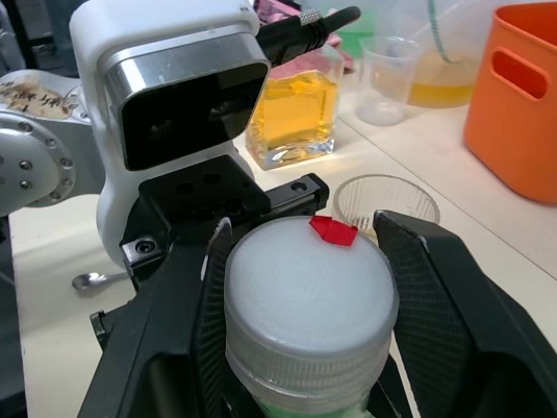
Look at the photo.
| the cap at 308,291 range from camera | 8.2 centimeters |
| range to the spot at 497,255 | 36.7 centimeters |
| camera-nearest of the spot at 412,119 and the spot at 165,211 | the spot at 165,211 |
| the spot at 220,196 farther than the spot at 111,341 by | 7.6 centimeters |
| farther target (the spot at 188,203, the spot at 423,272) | the spot at 188,203 |
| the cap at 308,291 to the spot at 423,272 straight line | 2.2 centimeters |
